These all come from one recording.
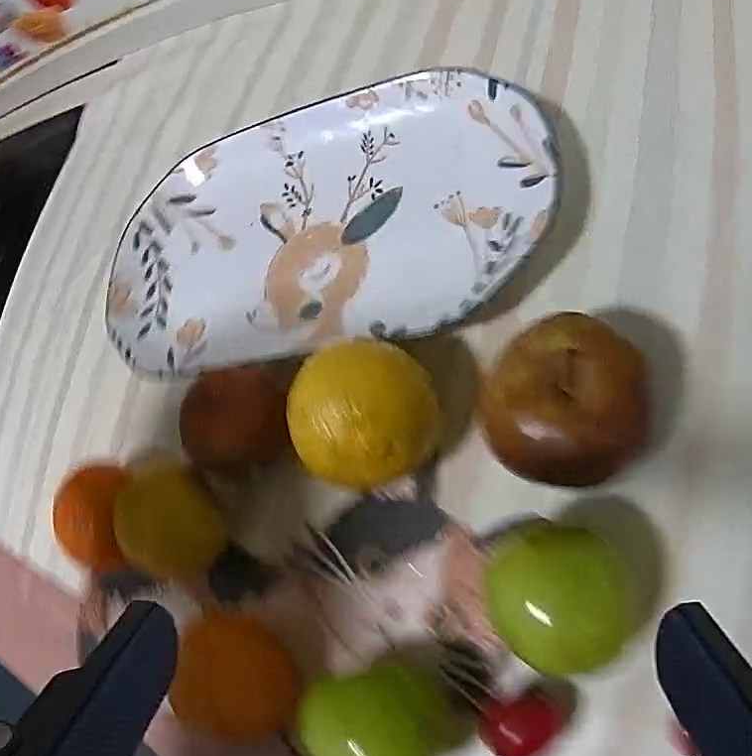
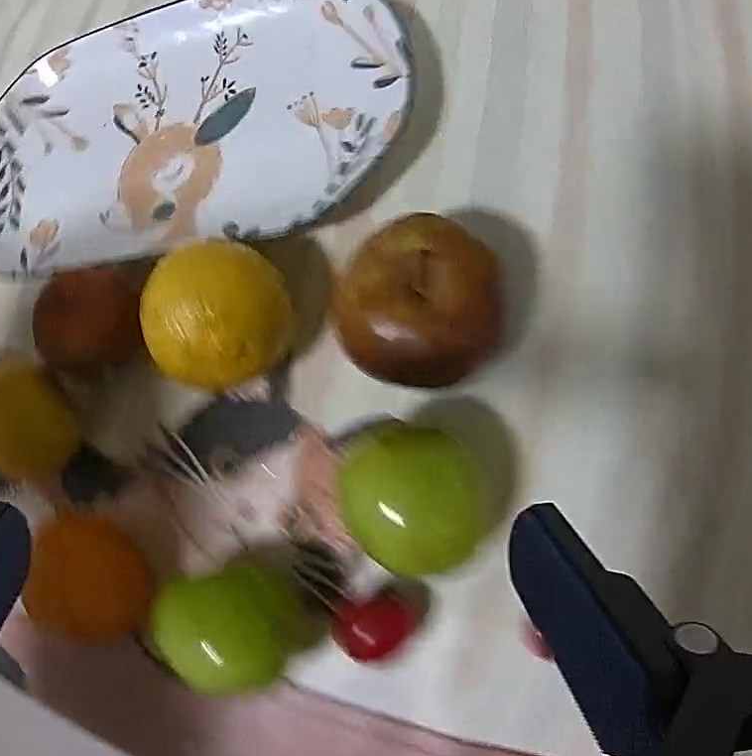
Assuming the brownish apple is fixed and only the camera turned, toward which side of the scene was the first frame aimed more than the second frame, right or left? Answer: Left.
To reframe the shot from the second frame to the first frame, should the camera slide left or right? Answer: Left.
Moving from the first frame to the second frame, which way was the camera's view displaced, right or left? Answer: Right.
